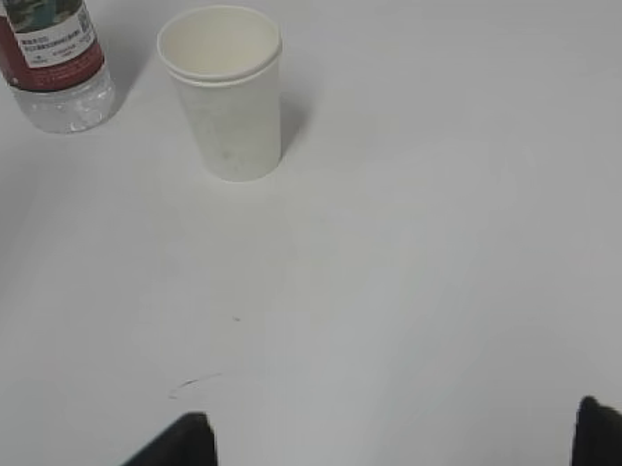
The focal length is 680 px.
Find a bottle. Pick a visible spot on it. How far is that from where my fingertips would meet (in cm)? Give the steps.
Where the fingertips would meet: at (395, 451), depth ≈ 12.1 cm
Bottle: at (42, 41), depth ≈ 42.0 cm
Ahead = object depth - fingertip depth = 42.0 - 12.1 = 29.9 cm
Right of the fingertips ≈ -21.9 cm
Down from the fingertips ≈ -18.9 cm
Distance = √(ahead² + right² + down²) = √(29.9² + (-21.9)² + (-18.9)²) = 41.6 cm
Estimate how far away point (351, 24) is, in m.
0.585
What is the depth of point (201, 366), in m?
0.379
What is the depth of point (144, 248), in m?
0.429
